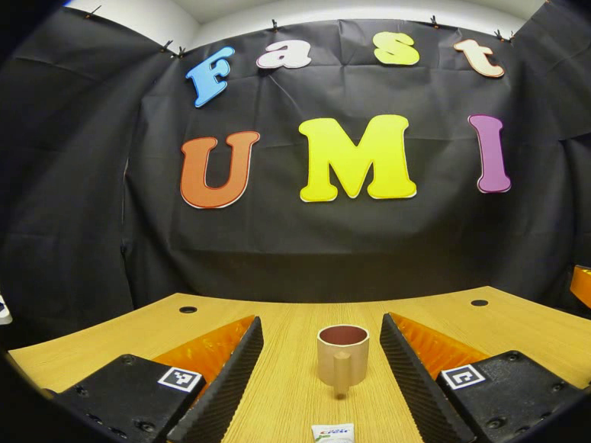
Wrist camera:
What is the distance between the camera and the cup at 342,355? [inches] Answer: I'd estimate 9.6 inches.
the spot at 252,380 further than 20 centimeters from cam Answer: yes
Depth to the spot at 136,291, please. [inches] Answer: It's about 28.4 inches away.
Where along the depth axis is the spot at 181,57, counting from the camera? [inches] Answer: 31.0 inches, roughly.
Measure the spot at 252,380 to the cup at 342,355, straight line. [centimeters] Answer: About 16.0 centimeters apart.
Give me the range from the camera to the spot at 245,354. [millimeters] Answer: Its depth is about 106 millimeters.
